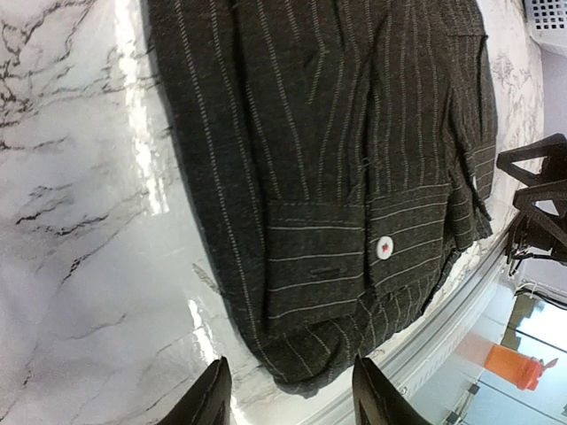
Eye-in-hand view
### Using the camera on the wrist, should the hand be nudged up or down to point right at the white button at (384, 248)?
up

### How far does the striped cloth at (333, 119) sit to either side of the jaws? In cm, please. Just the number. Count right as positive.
1.5

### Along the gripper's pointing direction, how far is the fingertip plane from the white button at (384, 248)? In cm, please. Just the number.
5.8

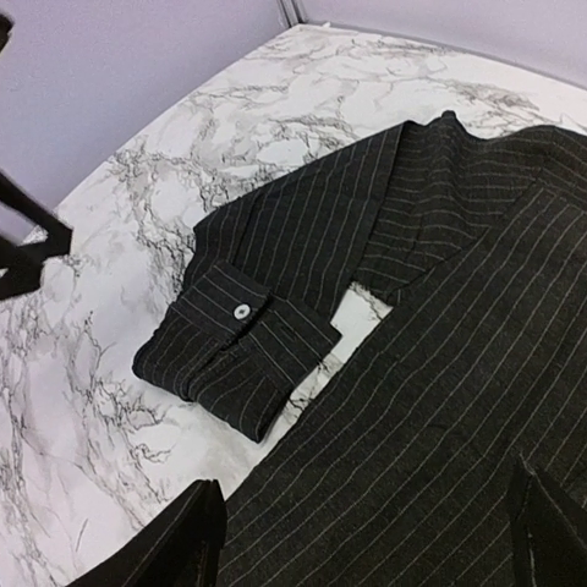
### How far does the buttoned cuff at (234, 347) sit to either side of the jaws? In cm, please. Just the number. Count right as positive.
-7.5

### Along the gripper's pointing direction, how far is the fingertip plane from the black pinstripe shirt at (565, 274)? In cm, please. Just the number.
15.7

